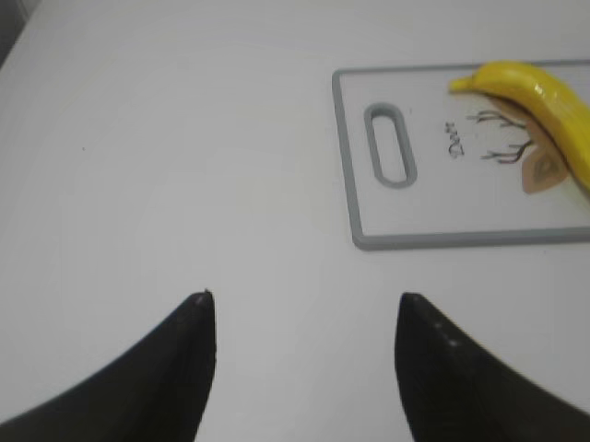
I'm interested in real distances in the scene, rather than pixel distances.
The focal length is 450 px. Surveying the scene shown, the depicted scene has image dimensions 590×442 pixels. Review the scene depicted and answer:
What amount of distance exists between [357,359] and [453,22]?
447 millimetres

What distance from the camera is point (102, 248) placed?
38.6 cm

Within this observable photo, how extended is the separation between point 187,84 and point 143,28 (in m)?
0.129

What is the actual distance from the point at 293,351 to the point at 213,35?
407mm

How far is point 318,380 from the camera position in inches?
12.59

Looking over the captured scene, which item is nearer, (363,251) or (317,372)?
(317,372)

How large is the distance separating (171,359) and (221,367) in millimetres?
249

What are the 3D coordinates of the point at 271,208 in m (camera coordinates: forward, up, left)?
(0.408, 0.000, 0.024)

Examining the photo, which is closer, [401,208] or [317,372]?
[317,372]

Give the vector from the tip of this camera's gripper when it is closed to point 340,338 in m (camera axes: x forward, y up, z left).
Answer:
(0.218, -0.065, -0.030)

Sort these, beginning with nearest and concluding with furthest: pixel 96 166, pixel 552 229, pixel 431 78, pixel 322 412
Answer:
pixel 322 412 → pixel 552 229 → pixel 96 166 → pixel 431 78

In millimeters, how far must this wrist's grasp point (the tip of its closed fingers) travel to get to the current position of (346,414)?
217

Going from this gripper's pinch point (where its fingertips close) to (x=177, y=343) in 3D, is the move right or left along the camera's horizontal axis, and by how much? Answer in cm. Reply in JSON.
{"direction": "left", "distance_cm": 2.8}

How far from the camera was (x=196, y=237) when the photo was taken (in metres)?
0.391

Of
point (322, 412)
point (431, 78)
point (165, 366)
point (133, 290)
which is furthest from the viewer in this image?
point (431, 78)

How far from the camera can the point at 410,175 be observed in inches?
16.59

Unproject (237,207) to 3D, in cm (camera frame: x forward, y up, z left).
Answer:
(40.9, 0.0, 5.5)

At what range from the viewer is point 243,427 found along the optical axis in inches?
11.92

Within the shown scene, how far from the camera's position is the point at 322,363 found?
1.072ft

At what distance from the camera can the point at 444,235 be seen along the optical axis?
15.13 inches

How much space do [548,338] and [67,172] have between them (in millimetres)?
436

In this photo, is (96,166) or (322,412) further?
(96,166)

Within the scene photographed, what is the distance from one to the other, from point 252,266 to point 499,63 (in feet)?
1.092

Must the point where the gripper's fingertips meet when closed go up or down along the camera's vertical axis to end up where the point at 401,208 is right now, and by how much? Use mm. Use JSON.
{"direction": "up", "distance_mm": 32}

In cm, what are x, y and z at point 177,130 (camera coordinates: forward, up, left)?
(46.7, 8.0, 12.4)

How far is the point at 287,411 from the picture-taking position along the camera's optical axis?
0.309 metres

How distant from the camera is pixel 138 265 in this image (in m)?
0.376
